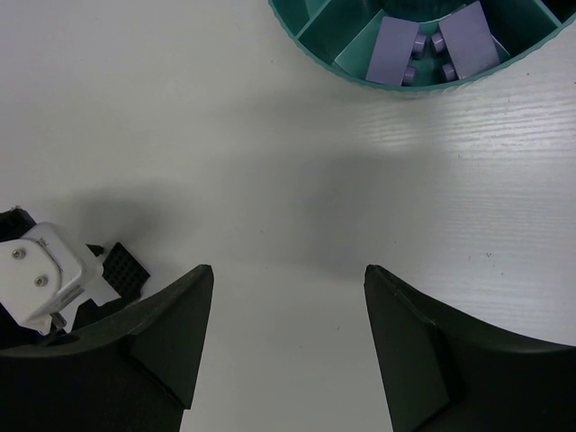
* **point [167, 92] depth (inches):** 11.6
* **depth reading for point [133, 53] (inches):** 11.6
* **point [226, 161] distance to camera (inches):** 11.5
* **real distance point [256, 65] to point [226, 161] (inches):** 3.1
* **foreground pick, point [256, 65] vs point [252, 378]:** point [256, 65]
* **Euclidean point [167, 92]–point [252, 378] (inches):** 10.7
